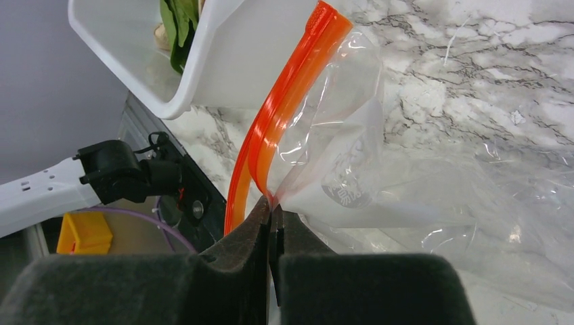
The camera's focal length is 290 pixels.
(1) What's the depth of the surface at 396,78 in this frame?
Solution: Looks like 28.2 centimeters.
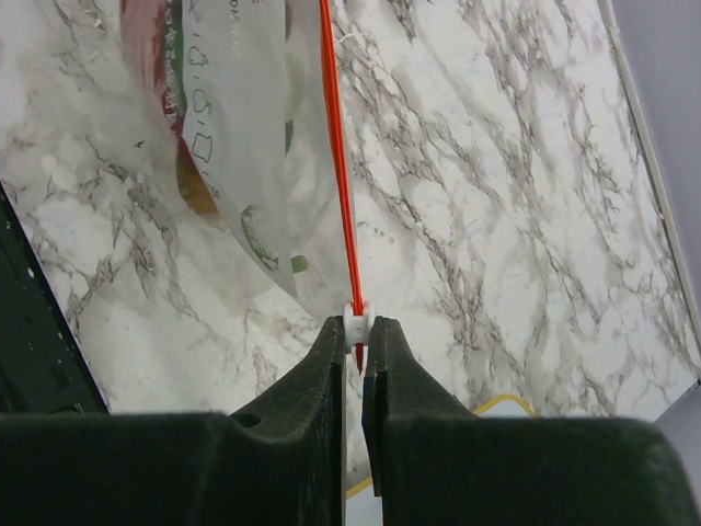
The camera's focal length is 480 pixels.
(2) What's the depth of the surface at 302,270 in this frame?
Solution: Looks like 16.7 centimeters.
